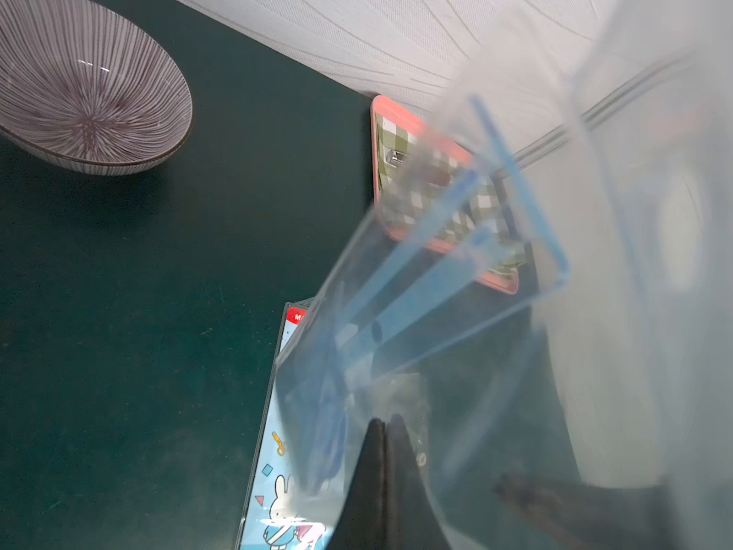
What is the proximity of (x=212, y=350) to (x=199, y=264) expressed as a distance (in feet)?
0.220

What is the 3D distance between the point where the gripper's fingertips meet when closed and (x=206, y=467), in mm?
201

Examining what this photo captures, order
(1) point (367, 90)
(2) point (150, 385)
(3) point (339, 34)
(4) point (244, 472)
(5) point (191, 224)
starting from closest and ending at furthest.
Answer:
1. (2) point (150, 385)
2. (4) point (244, 472)
3. (5) point (191, 224)
4. (3) point (339, 34)
5. (1) point (367, 90)

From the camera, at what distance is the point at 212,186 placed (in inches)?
11.28

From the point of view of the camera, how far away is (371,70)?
439mm

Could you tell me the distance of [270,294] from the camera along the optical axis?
29.4 centimetres

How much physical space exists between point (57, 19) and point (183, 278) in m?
0.172

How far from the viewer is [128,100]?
0.794 ft

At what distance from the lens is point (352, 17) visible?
0.365m

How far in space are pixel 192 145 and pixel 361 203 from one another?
0.188 meters

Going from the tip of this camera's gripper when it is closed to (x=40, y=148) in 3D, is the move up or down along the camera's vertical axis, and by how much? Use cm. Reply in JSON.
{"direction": "up", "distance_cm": 11.2}

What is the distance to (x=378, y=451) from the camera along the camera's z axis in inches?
3.15

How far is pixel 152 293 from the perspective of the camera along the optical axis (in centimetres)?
24.0

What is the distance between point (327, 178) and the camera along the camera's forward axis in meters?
0.370

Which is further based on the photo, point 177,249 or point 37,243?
point 177,249

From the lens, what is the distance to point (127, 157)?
23.0 cm

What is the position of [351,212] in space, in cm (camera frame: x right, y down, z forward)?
(-1.7, -7.3, 38.0)

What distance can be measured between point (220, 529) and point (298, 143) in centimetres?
33.7

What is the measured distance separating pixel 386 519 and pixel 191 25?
420mm

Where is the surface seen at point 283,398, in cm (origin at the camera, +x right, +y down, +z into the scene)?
(-7.2, 10.0, 27.8)

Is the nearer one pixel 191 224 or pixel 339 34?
pixel 191 224

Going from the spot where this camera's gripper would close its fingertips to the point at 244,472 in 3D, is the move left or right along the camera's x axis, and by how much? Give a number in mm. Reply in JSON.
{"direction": "left", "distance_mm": 98}

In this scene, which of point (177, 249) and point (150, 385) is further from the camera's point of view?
point (177, 249)

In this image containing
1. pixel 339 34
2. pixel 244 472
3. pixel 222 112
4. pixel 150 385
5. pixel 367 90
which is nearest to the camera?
pixel 150 385

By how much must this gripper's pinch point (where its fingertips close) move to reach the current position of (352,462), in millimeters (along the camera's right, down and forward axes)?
(-17, 115, 196)

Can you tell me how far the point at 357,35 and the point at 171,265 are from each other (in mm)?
341

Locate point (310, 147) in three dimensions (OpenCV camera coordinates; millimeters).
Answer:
(-65, -142, 368)
